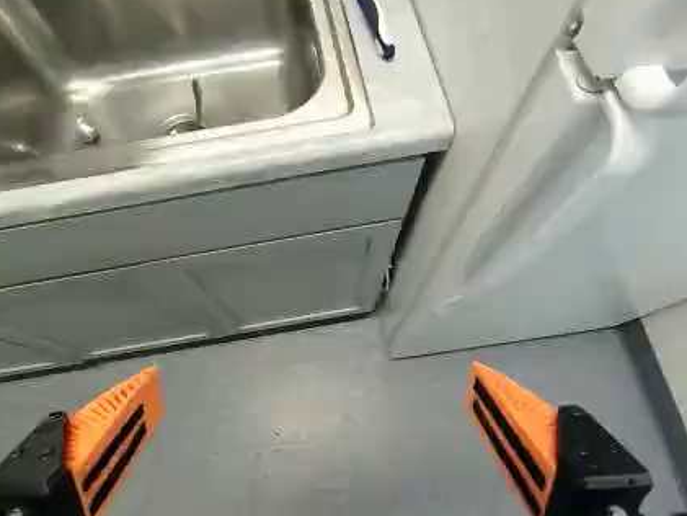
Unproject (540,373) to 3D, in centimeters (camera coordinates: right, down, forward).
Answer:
(60.2, 35.7, 122.8)

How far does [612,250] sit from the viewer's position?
18.90 inches

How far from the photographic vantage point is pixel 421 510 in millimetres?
1058

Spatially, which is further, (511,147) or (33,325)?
(33,325)

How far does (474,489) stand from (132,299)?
1029 mm

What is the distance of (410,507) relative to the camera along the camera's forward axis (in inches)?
41.74

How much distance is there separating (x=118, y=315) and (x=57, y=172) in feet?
1.611

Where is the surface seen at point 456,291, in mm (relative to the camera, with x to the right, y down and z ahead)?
(167, 52, 602)

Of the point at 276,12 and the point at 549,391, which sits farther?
the point at 549,391

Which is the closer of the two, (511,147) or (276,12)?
(511,147)

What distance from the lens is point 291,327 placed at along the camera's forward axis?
1243 millimetres

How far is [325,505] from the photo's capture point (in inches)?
41.44

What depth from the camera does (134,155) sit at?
46.6 cm

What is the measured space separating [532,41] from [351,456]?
109.1 centimetres

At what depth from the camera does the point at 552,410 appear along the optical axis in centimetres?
14.3

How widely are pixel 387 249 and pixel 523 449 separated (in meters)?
0.646

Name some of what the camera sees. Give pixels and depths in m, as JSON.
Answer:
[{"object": "sink", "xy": [149, 25], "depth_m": 0.736}]

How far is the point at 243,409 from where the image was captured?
1147 millimetres
